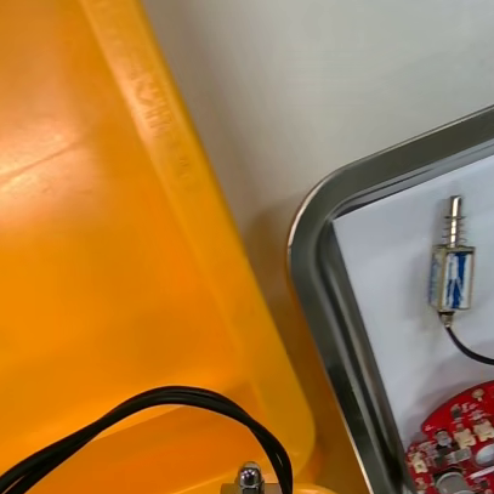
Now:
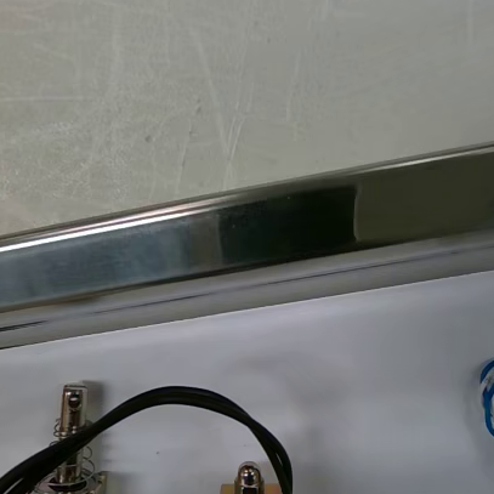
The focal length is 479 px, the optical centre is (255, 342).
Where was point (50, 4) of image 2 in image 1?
[434, 2]
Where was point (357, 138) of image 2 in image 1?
out of view
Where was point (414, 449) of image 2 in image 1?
out of view
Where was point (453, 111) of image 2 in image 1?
out of view
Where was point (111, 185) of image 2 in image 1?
[463, 89]
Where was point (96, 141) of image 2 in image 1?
[456, 68]
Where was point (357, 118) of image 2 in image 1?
out of view
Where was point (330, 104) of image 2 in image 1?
out of view
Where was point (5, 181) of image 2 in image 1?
[410, 98]
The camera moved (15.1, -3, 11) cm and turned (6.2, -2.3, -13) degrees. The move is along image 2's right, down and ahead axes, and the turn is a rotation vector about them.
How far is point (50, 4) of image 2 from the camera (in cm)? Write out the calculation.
Match in image 1: (434, 2)
Lens distortion: too large to triangulate
Depth by eye ~ 9.4 cm
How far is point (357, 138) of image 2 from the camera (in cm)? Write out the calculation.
Match in image 1: out of view, so can't triangulate
Depth by eye ~ 9.8 cm
